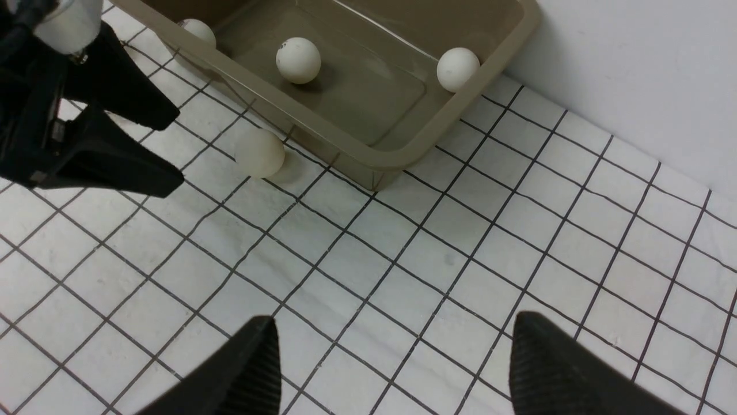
(1) In this picture, how far from the camera is the spot at (377,271)? Tell me briefly.
Solution: Roughly 40.8 centimeters from the viewpoint.
(2) What's the distance from my viewpoint to the spot at (288,31)? Answer in a sentence.
Solution: It's roughly 52.8 centimeters from the lens.
(3) How far away does the spot at (591,347) sit from the point where this was shot? Tell me briefly.
Solution: About 39.2 centimeters from the camera.
(4) The spot at (446,315) and the spot at (377,271): distance? Tell me briefly.
Solution: Roughly 6.3 centimeters in a straight line.
(5) The spot at (436,389) vs the spot at (123,158): is the first one farther from the camera?
Solution: yes
(6) I'd like the distance from the camera to the spot at (425,256). Answer in a sentence.
Solution: The depth is 41.8 centimeters.
(7) is the spot at (446,315) closer than 60 centimeters to the camera
Solution: yes
